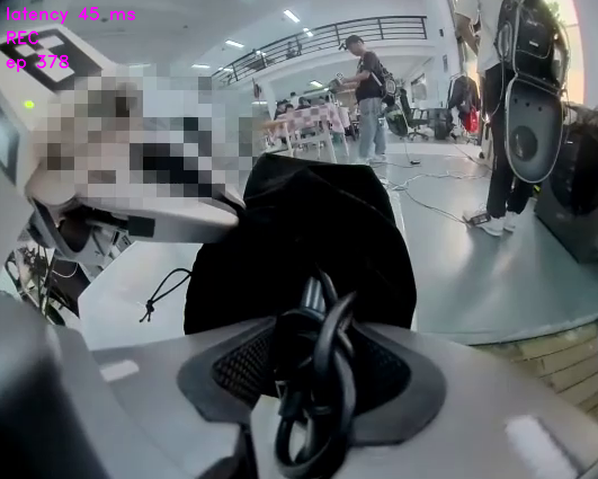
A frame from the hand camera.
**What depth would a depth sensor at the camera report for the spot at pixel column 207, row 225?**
The spot at pixel column 207, row 225 has a depth from the camera of 101 mm.

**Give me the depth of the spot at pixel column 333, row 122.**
Seen from the camera, the spot at pixel column 333, row 122 lies at a depth of 1402 mm.

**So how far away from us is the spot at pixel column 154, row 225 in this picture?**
In camera coordinates, the spot at pixel column 154, row 225 has a depth of 80 mm.

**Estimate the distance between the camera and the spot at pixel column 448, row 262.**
In this image, the depth of the spot at pixel column 448, row 262 is roughly 658 mm.

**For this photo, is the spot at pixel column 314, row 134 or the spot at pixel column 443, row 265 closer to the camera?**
For the spot at pixel column 314, row 134 versus the spot at pixel column 443, row 265, closer to the camera is the spot at pixel column 443, row 265.

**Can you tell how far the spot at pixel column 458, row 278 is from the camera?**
The range from the camera to the spot at pixel column 458, row 278 is 579 mm.

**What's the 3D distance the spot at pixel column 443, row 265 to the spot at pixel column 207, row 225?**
The spot at pixel column 443, row 265 and the spot at pixel column 207, row 225 are 938 mm apart.

